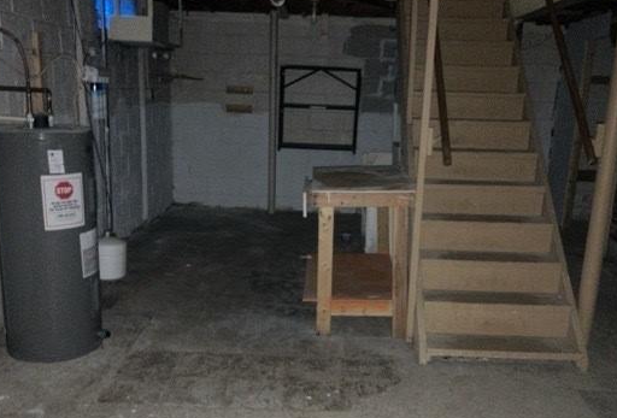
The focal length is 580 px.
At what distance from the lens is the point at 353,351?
10.6 ft

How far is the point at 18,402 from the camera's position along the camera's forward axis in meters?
2.61

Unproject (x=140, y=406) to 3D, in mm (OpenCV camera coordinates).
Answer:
(-762, 896, 2607)

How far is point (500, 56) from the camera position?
4515 mm

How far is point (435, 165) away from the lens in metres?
3.97

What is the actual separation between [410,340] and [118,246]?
222 cm

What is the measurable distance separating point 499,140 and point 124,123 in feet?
11.0

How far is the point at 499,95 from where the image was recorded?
4217 mm

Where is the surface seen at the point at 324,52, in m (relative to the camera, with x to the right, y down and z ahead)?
(0.19, -1.81, 6.74)

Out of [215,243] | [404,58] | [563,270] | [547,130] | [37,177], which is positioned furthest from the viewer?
[547,130]

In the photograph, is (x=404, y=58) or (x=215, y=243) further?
(x=215, y=243)

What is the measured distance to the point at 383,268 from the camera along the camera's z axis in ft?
12.9

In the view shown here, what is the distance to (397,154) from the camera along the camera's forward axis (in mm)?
5420

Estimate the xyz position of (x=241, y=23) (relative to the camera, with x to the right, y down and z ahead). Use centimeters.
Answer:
(-77, -213, 670)

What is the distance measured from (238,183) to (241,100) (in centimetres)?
100

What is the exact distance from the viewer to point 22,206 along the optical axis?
2.82m

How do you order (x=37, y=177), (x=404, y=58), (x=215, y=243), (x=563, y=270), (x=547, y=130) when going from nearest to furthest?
(x=37, y=177), (x=563, y=270), (x=404, y=58), (x=215, y=243), (x=547, y=130)

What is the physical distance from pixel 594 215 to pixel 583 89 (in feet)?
11.8

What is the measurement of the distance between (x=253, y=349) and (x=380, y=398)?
82 cm

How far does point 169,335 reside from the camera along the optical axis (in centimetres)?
339

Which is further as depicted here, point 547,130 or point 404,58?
point 547,130

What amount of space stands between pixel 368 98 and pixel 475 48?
240cm

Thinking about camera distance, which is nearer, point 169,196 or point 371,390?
point 371,390
